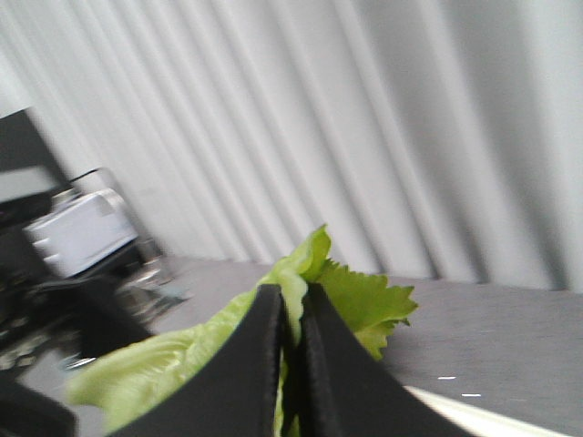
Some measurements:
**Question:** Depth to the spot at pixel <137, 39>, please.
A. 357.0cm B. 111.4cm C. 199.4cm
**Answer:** B.

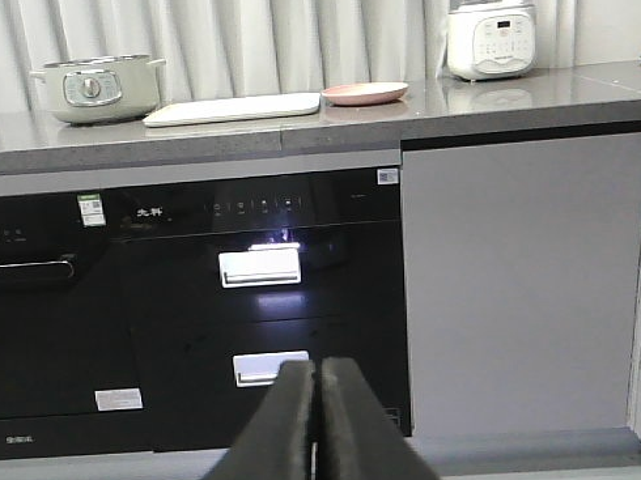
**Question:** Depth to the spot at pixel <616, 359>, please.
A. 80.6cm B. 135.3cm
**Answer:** B.

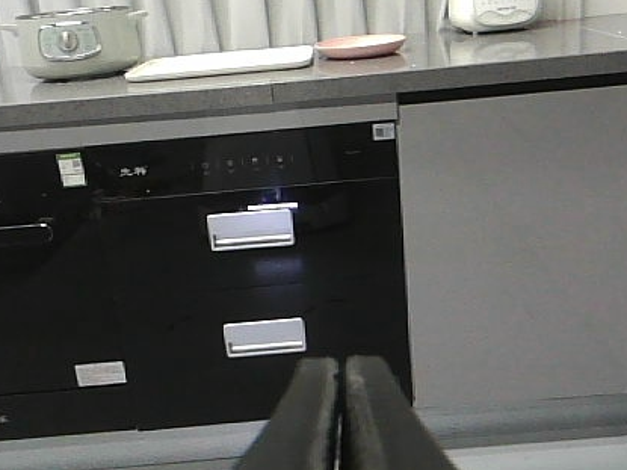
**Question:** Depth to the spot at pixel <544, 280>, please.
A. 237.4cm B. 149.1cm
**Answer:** B.

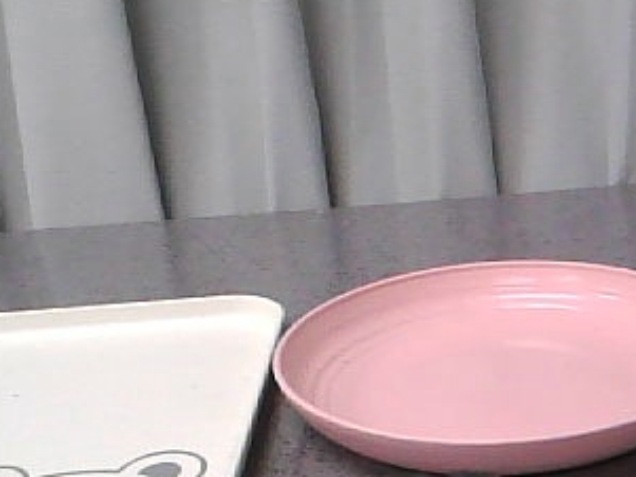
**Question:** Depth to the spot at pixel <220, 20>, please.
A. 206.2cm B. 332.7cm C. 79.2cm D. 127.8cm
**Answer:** C.

